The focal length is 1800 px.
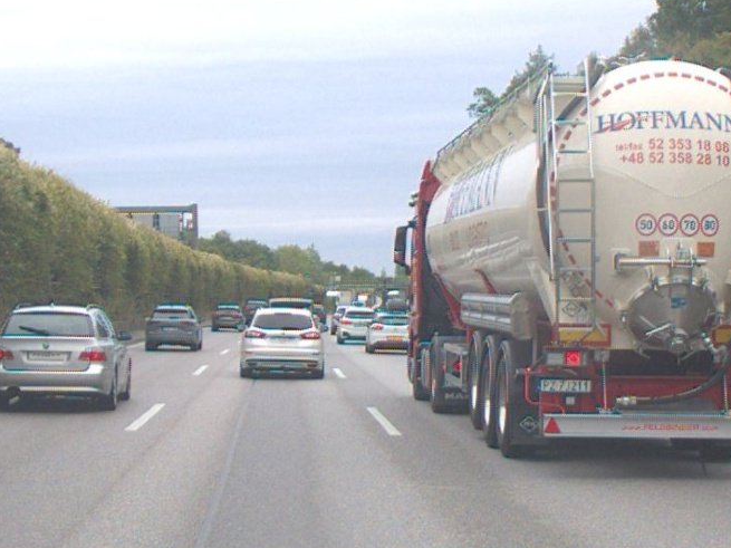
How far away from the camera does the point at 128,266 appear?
7669 centimetres

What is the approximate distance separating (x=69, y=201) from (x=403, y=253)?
81.8 ft

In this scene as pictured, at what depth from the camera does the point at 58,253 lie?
163 feet

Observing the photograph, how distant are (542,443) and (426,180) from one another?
39.1ft

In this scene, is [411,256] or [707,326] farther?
[411,256]

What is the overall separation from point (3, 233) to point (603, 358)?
1116 inches

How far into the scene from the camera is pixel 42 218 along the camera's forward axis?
4684cm

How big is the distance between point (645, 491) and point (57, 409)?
40.8 ft

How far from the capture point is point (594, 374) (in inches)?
685

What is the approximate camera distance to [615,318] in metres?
16.1

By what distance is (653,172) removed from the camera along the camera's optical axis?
15.7 meters

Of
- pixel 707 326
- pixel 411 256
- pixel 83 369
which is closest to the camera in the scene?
pixel 707 326

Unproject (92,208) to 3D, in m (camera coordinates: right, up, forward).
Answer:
(-8.98, 2.06, 58.94)

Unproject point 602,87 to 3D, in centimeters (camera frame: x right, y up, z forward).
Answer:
(207, 156, 1588)

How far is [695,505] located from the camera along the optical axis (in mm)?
14109

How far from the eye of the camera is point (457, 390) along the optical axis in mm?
25506

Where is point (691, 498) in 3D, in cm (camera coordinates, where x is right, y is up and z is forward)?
(281, -185, 1561)

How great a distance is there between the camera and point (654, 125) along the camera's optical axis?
15701 mm

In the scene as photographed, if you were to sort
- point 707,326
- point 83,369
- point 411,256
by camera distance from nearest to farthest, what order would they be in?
point 707,326
point 83,369
point 411,256

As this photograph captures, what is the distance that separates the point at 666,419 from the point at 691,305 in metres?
0.96

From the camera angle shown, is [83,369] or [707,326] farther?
[83,369]

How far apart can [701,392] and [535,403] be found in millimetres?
1888
